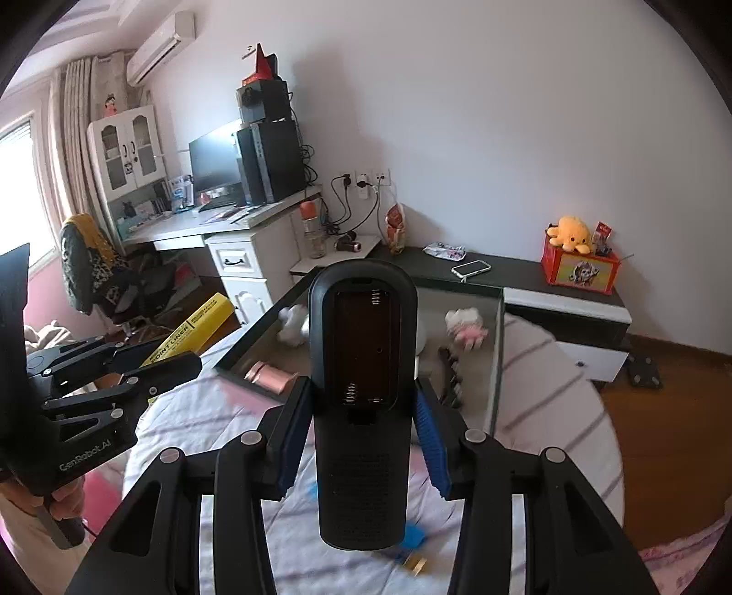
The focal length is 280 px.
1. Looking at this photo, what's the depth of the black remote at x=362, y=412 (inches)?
4.2 in
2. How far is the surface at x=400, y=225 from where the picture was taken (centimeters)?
122.0 cm
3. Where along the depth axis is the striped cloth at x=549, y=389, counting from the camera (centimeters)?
25.2 cm
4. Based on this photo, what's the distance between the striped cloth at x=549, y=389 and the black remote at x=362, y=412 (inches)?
10.1 in
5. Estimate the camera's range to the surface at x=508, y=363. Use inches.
11.5 in
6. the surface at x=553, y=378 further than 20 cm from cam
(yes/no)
yes
